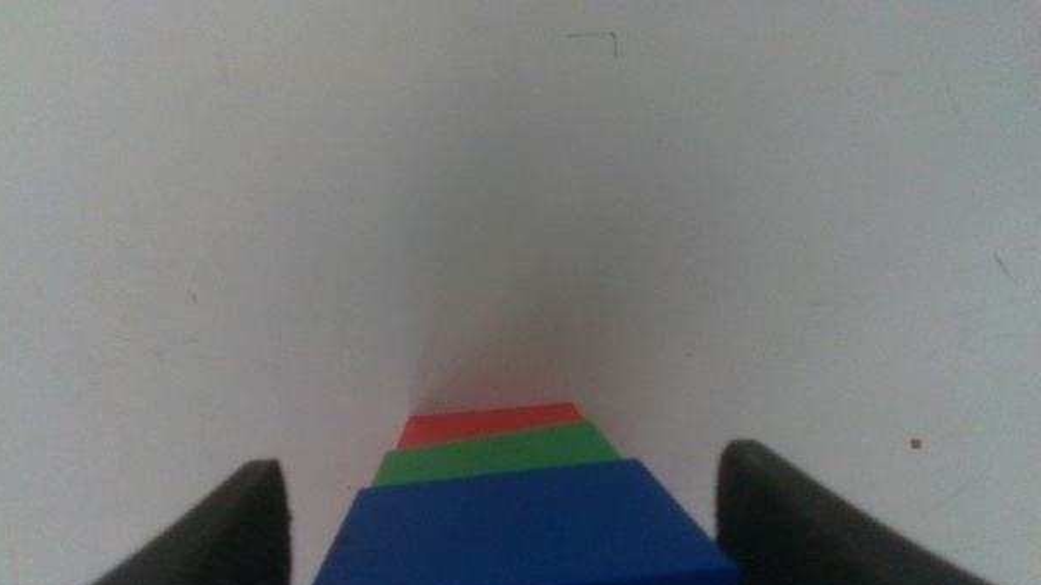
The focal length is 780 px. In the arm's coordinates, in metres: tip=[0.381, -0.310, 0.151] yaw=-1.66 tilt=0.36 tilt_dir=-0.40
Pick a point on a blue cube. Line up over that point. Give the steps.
Blue cube: pixel (513, 549)
Where the gripper would land: (514, 514)
Offset right in the picture ≈ -0.001 m
Offset up in the picture ≈ -0.004 m
Picture right, in the arm's axes = (cos(yaw), sin(yaw)) = (cos(-1.66), sin(-1.66)) = (-0.089, -0.996)
Picture up, in the arm's axes = (-sin(yaw), cos(yaw)) = (0.996, -0.089)
Move = offset right × picture right + offset up × picture up = -0.001 × (-0.089, -0.996) + (-0.004) × (0.996, -0.089) = (-0.004, 0.001) m
Target = tip + move = (0.381, -0.310) + (-0.004, 0.001) = (0.377, -0.309) m
Distance to move = √((-0.004)² + 0.001²) = 0.004 m
Lined up to begin with (within 0.02 m)? 0.004 < 0.02, so yes
